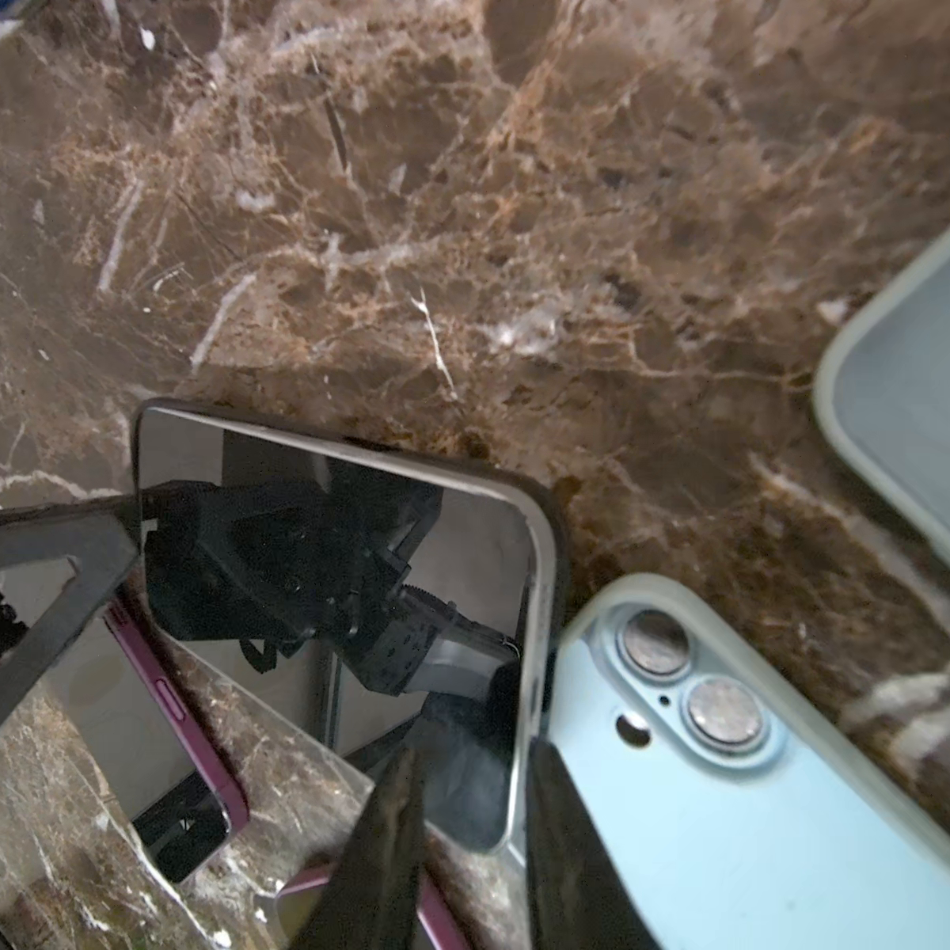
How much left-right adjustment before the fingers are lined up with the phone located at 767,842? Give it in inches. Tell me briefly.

From here, 2.3 inches to the right.

